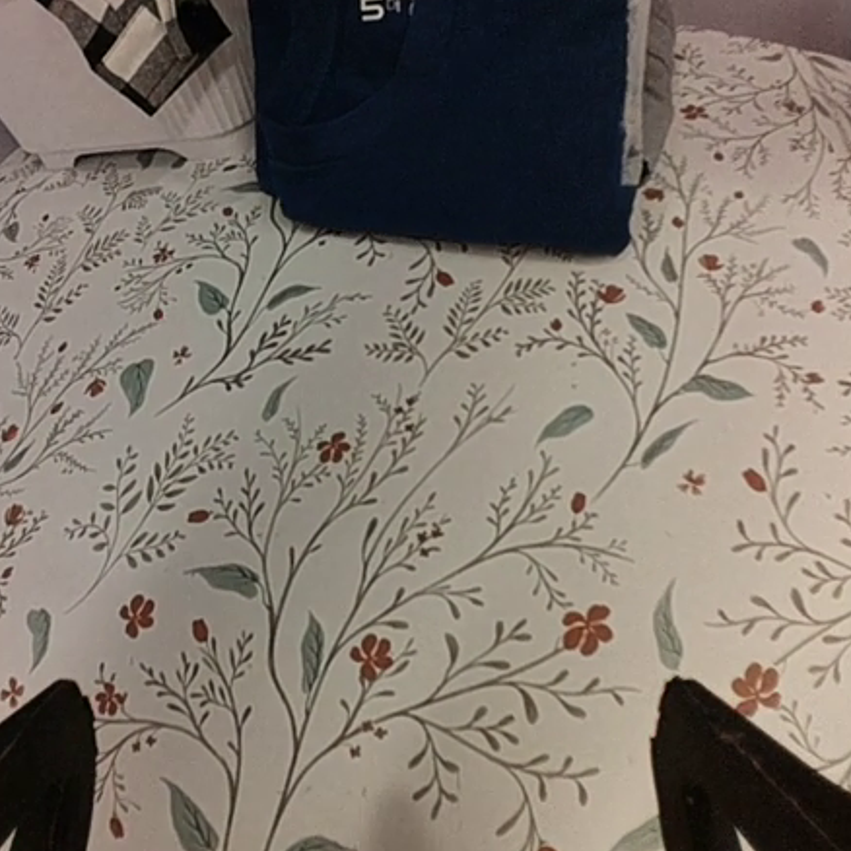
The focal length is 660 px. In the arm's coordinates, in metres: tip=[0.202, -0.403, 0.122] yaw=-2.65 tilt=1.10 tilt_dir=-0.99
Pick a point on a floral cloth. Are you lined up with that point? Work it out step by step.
Floral cloth: at (370, 523)
Where the gripper would land if lowered vertically: (442, 774)
Error right in the picture ≈ -0.023 m
Error up in the picture ≈ 0.094 m
Picture right, in the arm's axes = (cos(yaw), sin(yaw)) = (cos(-2.65), sin(-2.65)) = (-0.882, -0.472)
Picture up, in the arm's axes = (-sin(yaw), cos(yaw)) = (0.472, -0.882)
Move = error right × picture right + error up × picture up = -0.023 × (-0.882, -0.472) + 0.094 × (0.472, -0.882) = (0.065, -0.072) m
Goal = tip + move = (0.202, -0.403) + (0.065, -0.072) = (0.267, -0.475) m
Length of the move = √(0.065² + (-0.072)²) = 0.097 m
Lined up (within 0.02 m)? 0.097 ≥ 0.02, so no
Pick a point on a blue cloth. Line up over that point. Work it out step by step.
Blue cloth: at (443, 68)
Where the gripper would land if lowered vertically: (442, 774)
Error right in the picture ≈ 0.026 m
Error up in the picture ≈ 0.267 m
Picture right, in the arm's axes = (cos(yaw), sin(yaw)) = (cos(-2.65), sin(-2.65)) = (-0.882, -0.472)
Picture up, in the arm's axes = (-sin(yaw), cos(yaw)) = (0.472, -0.882)
Move = error right × picture right + error up × picture up = 0.026 × (-0.882, -0.472) + 0.267 × (0.472, -0.882) = (0.103, -0.248) m
Goal = tip + move = (0.202, -0.403) + (0.103, -0.248) = (0.305, -0.651) m
Length of the move = √(0.103² + (-0.248)²) = 0.269 m
Already lined up (within 0.02 m)? 0.269 ≥ 0.02, so no
